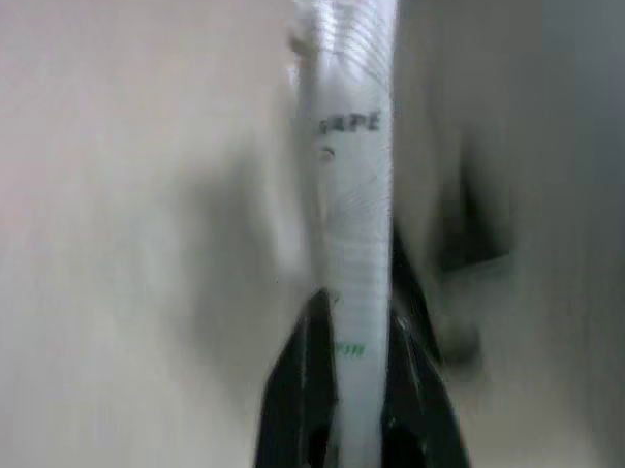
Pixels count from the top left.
**If you measured straight from point (346, 192) to point (368, 62) with a ruler, what would you get in mm? A rough figure will do.**
22 millimetres.

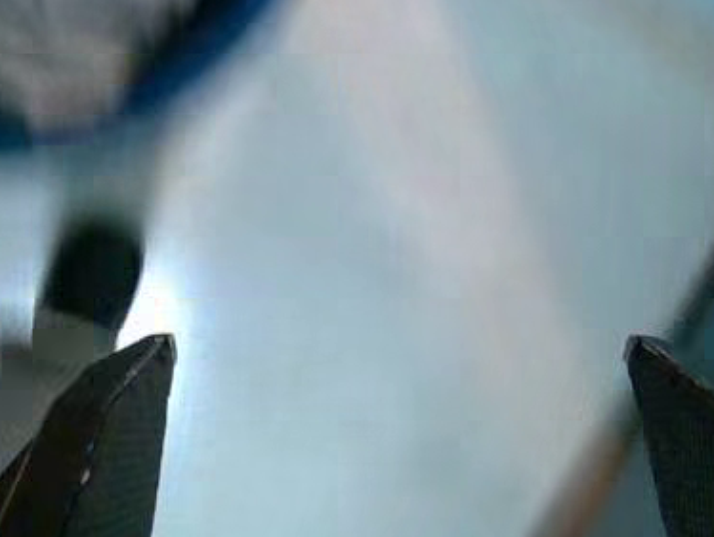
**If you measured straight from point (266, 155) to point (275, 251) with a ruler, what would you get in mm? A rough figure will do.**
72 millimetres.

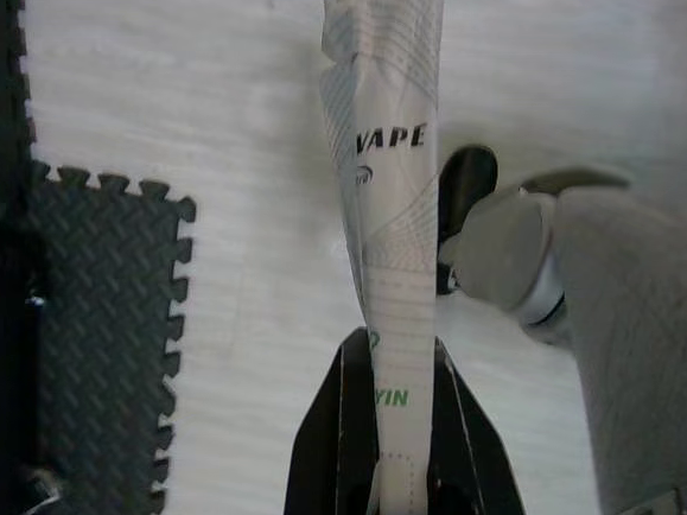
**If you measured straight from point (408, 513) to point (303, 267) with a ruler, what would you get in mm? A rough figure will do.**
540 millimetres.

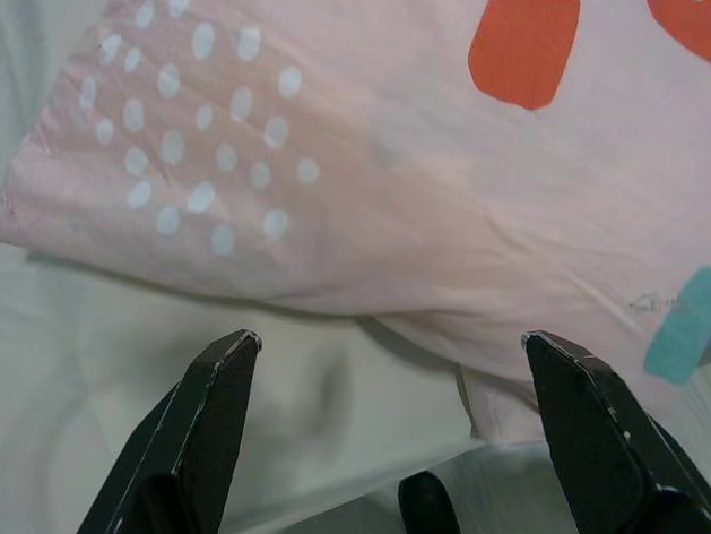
**If you measured straight from point (427, 225) to point (170, 227) with a ruler, what would you get in mm? A rough figure will do.**
121 millimetres.

